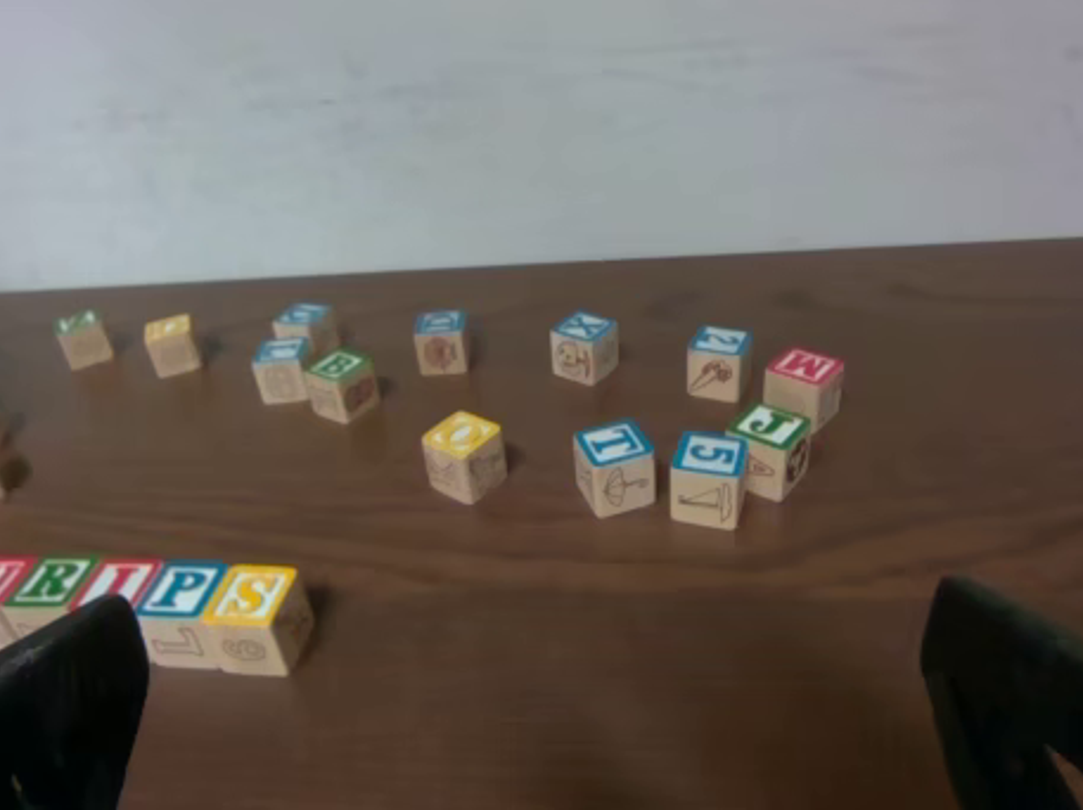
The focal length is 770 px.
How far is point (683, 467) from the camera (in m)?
0.339
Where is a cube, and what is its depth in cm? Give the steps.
Pixel: (465, 441)
Opposite edges: (459, 412), (469, 502)
Size in pixels = sqrt((469 - 459)^2 + (502 - 412)^2) = 91 px
True size: about 4.5 cm
Depth = focal length * true size / size in pixels = 770 * 4.5 / 91 = 38.1 cm
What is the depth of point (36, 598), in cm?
31.1
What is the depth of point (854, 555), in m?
0.326
